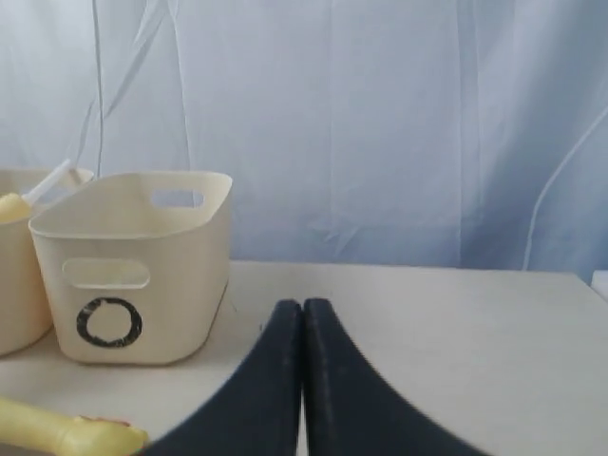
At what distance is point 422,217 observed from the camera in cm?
82.3

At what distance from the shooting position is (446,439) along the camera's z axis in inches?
2.41

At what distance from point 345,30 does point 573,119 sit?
392mm

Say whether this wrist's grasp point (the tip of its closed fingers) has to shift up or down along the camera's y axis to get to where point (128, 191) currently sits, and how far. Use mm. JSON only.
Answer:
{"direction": "up", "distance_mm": 55}

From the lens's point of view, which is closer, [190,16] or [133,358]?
[133,358]

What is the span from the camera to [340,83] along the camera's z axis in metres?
0.753

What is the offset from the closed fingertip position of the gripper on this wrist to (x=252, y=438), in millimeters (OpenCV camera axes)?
(-6, -1, -58)

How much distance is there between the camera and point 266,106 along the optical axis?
0.774 meters

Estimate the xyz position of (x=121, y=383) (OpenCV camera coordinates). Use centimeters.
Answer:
(-17.8, 17.3, 46.5)

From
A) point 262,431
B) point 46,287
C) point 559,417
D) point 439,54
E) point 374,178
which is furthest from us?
point 374,178

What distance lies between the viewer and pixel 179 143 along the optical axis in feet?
2.636

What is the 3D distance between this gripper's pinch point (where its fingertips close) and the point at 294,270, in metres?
0.581

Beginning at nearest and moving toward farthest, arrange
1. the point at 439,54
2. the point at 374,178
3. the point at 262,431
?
the point at 262,431 < the point at 439,54 < the point at 374,178

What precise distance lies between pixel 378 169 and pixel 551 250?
350mm

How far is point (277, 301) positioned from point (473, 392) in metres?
0.258

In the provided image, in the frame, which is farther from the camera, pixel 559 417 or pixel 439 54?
pixel 439 54

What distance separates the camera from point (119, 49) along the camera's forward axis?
0.768 m

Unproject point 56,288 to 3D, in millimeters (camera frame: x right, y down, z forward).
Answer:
(-239, 78, 459)

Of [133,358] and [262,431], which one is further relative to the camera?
[133,358]

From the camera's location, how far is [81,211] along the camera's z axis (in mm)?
555

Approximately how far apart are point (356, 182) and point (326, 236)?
0.111 meters

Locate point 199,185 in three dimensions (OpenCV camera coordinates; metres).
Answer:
(-0.143, -0.031, 0.655)

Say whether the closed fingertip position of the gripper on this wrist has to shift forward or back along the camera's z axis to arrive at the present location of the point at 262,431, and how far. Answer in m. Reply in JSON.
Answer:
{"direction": "back", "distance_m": 0.056}

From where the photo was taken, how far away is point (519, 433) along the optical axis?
1.337ft

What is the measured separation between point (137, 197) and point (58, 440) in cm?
36.6

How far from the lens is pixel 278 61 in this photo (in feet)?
2.463

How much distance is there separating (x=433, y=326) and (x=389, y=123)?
35.0 centimetres
